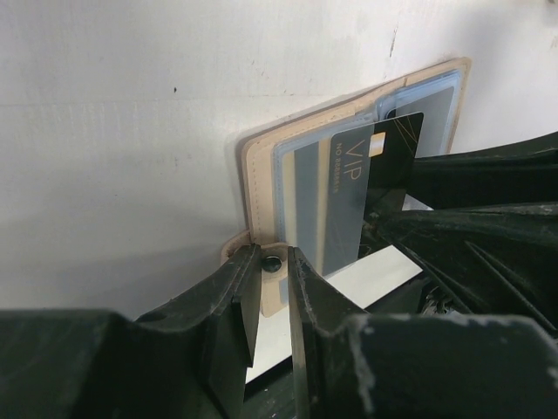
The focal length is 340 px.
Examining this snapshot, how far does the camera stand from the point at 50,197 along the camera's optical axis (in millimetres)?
92

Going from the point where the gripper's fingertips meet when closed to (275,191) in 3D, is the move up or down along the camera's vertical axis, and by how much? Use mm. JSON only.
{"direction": "up", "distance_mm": 25}

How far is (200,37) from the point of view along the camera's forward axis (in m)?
0.10

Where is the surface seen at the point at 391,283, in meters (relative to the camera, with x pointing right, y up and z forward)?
(0.091, -0.059, 0.288)

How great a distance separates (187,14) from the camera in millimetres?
94

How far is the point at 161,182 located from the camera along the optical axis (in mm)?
112

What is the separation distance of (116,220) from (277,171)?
61 mm

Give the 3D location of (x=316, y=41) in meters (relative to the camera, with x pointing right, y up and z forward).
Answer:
(0.012, 0.064, 0.126)

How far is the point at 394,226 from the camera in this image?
15.5 cm

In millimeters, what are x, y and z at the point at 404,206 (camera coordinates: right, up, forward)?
(77, 4, 216)

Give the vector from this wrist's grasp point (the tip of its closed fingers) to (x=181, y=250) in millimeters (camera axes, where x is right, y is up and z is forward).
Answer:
(-34, 2, -20)

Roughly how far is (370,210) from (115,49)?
0.458 ft

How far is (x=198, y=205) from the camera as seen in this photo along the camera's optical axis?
125mm

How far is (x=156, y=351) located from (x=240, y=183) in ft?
0.30

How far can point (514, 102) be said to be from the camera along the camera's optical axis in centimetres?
28.7

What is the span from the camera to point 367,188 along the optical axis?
174 mm

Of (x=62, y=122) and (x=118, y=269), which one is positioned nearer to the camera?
(x=62, y=122)

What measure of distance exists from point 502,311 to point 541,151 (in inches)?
3.08

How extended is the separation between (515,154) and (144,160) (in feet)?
0.56

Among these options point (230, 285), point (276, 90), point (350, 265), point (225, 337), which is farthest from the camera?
point (350, 265)

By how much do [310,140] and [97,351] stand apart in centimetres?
11.9

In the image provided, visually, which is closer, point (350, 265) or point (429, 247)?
point (429, 247)

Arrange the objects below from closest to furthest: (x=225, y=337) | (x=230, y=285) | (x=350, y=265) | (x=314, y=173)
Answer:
(x=225, y=337) → (x=230, y=285) → (x=314, y=173) → (x=350, y=265)

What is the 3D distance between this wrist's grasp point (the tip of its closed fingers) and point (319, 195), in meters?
0.03

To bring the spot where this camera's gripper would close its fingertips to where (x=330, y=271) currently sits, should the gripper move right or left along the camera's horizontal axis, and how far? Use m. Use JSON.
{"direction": "right", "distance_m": 0.032}

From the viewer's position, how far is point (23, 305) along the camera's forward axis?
100mm

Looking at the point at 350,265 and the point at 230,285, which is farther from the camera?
the point at 350,265
